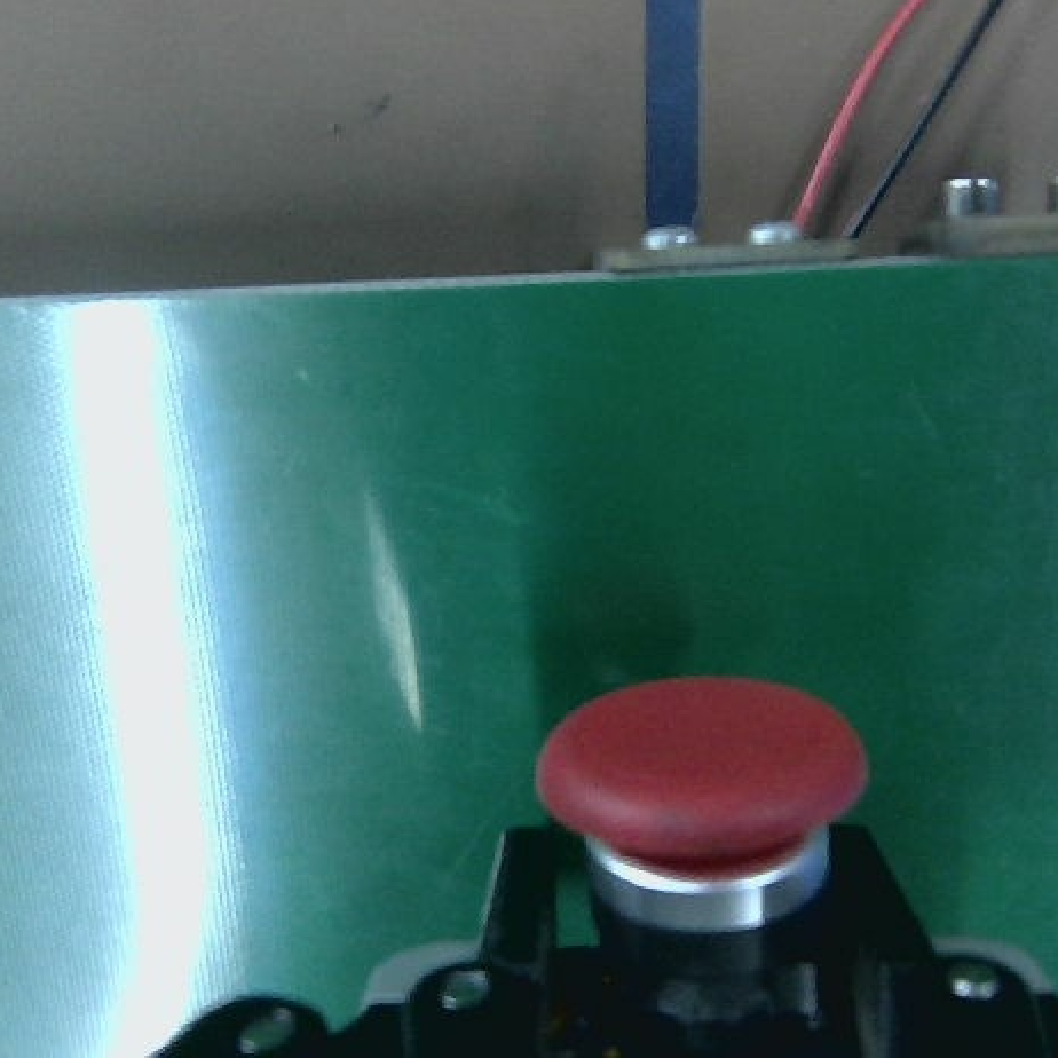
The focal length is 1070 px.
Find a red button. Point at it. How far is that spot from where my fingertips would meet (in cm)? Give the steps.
Where the fingertips would meet: at (685, 891), depth: about 16.0 cm
Red button: at (697, 772), depth: about 13.0 cm
Ahead = object depth - fingertip depth = 13.0 - 16.0 = -3.0 cm
Right of the fingertips: about -0.1 cm
Down from the fingertips: about -2.5 cm
Straight-line distance = sqrt(ahead^2 + right^2 + down^2) = sqrt((-3.0)^2 + (-0.1)^2 + (-2.5)^2) = 3.9 cm
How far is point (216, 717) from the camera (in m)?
0.157
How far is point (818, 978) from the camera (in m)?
0.132
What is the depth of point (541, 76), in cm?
20.2
